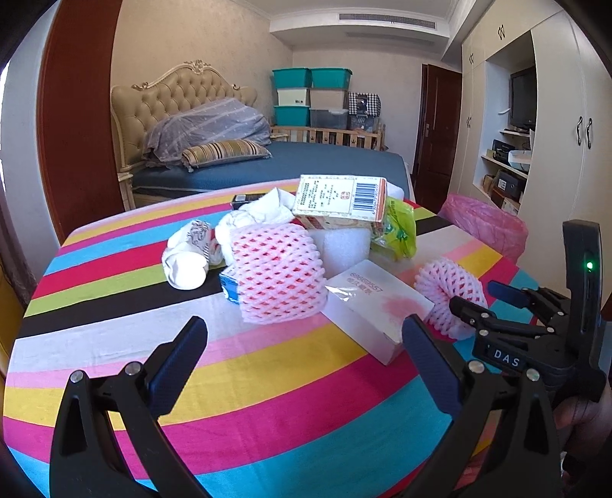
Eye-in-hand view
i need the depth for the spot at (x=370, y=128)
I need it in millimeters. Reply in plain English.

The spot at (x=370, y=128) lies at roughly 2995 mm from the camera.

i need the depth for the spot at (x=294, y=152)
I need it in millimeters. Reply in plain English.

The spot at (x=294, y=152) lies at roughly 1736 mm from the camera.

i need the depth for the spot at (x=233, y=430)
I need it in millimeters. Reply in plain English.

The spot at (x=233, y=430) lies at roughly 126 mm from the camera.

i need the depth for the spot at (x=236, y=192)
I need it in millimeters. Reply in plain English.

The spot at (x=236, y=192) lies at roughly 512 mm from the camera.

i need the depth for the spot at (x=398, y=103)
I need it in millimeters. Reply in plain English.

The spot at (x=398, y=103) lies at roughly 3279 mm from the camera.

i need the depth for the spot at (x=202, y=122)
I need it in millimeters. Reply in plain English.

The spot at (x=202, y=122) lies at roughly 1542 mm from the camera.

